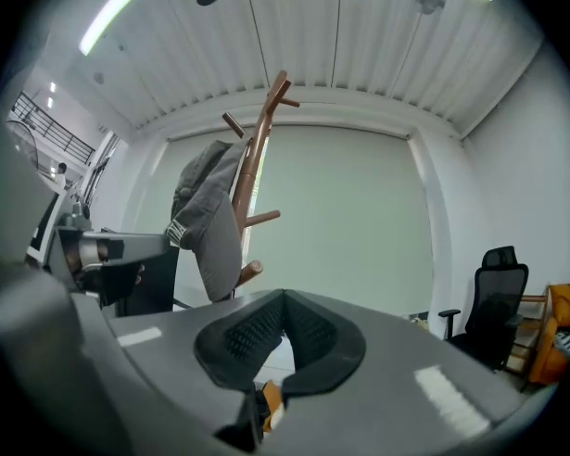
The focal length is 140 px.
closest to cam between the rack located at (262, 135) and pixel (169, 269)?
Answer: rack located at (262, 135)
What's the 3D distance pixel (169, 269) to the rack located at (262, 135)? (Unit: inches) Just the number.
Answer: 35.8
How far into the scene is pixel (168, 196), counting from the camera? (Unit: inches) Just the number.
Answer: 49.7
